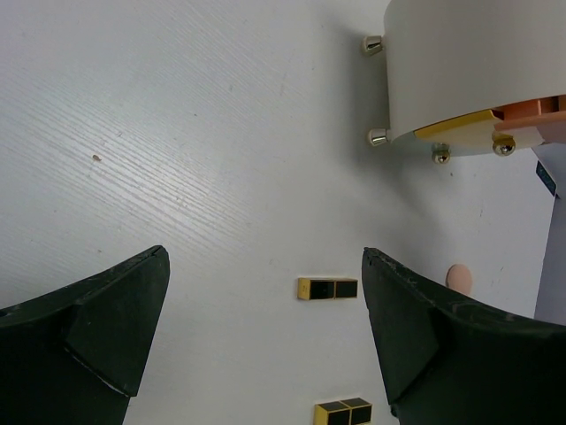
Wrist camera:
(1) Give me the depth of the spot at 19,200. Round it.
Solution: Roughly 26 cm.
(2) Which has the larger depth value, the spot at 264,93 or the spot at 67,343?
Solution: The spot at 264,93.
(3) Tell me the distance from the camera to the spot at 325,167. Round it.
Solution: Roughly 43 cm.
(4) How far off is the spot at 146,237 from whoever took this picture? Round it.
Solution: Roughly 31 cm.
